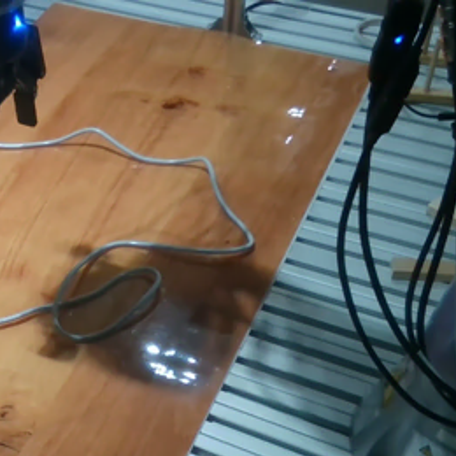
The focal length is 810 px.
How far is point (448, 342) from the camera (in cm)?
68.0
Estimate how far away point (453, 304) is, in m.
0.69
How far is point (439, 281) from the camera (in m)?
0.71
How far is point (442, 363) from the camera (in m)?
0.68
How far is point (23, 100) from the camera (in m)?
0.84
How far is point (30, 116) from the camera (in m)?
0.85
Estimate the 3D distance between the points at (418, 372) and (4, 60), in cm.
46.0
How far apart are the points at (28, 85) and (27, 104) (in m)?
0.04
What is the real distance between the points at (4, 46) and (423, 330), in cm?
44.7
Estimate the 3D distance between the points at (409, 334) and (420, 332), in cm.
2.0
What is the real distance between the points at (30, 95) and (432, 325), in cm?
45.3
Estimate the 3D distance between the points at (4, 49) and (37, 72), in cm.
11.1
